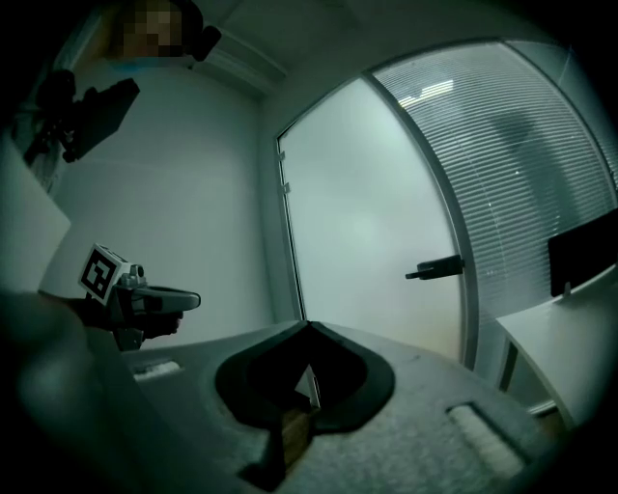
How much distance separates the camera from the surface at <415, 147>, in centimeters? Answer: 51.8 cm or so.
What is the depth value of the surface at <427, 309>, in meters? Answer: I'd estimate 0.480 m.
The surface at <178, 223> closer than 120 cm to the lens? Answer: Yes.
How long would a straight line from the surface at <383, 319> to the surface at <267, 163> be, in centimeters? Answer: Roughly 145.6 cm.
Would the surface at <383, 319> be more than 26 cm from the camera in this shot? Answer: Yes.
